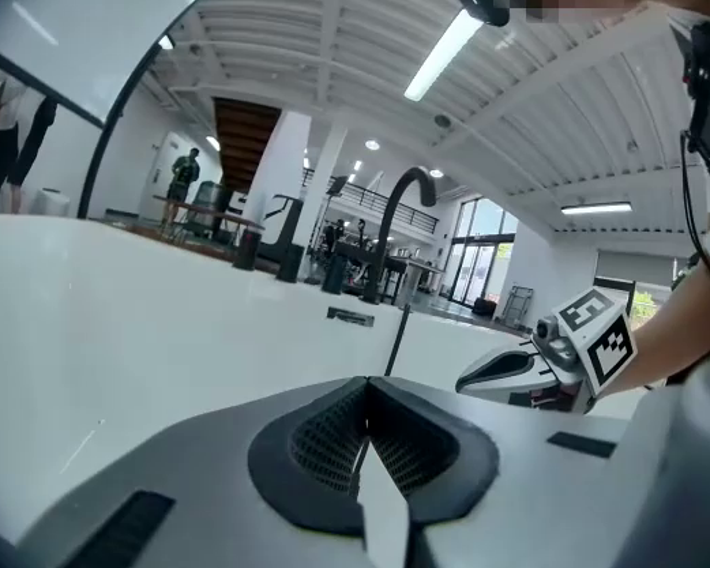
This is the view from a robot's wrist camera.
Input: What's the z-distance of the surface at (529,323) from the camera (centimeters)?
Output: Roughly 410.9 cm
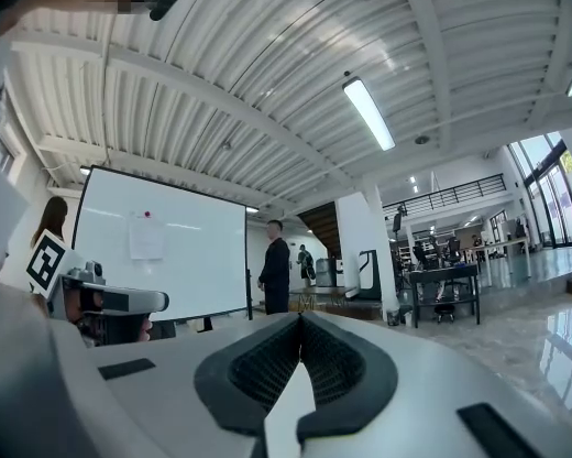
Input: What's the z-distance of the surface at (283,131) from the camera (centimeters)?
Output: Roughly 203.1 cm
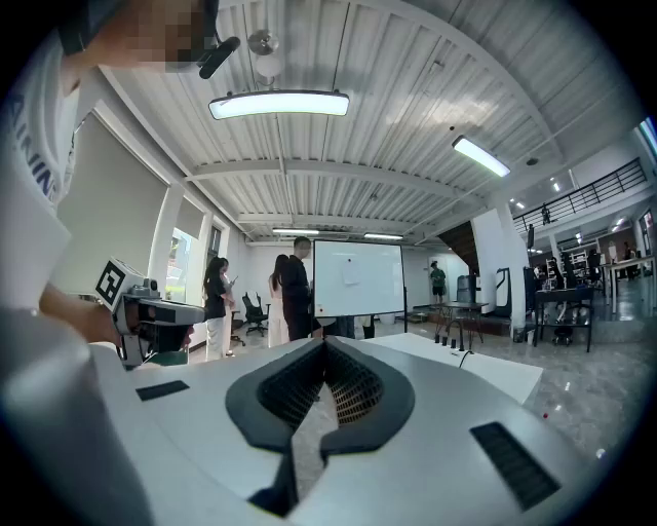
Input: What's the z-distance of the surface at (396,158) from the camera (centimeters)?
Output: Roughly 192.3 cm
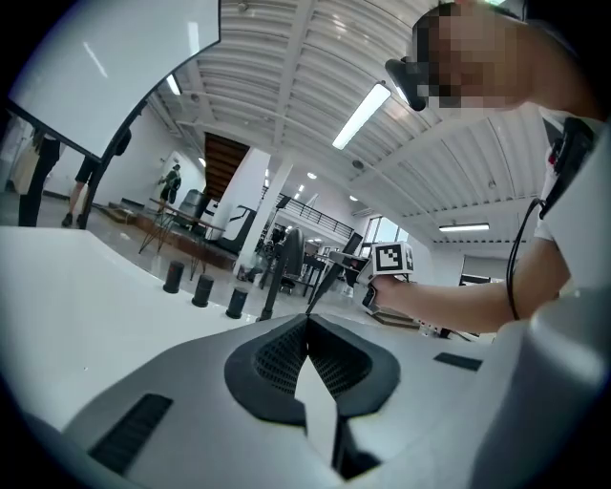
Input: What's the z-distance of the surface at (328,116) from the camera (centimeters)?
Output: Roughly 184.3 cm
